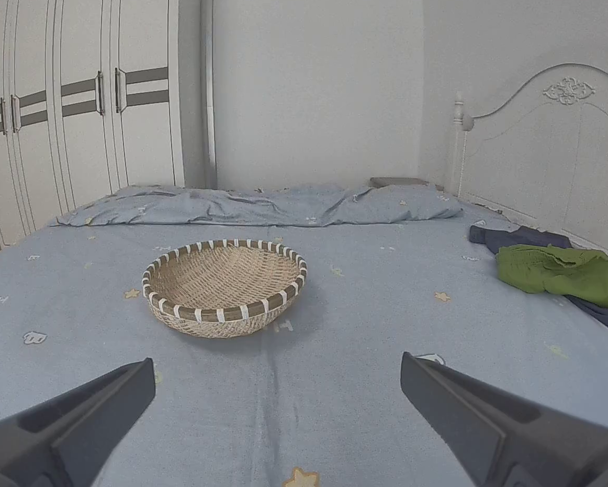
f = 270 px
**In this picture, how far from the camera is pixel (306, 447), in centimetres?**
24 centimetres

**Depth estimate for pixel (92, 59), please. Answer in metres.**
1.00 metres

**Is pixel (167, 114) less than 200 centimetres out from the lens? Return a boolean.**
true

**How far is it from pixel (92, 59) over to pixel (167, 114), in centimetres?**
56 centimetres

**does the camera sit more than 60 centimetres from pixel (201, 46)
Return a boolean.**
true

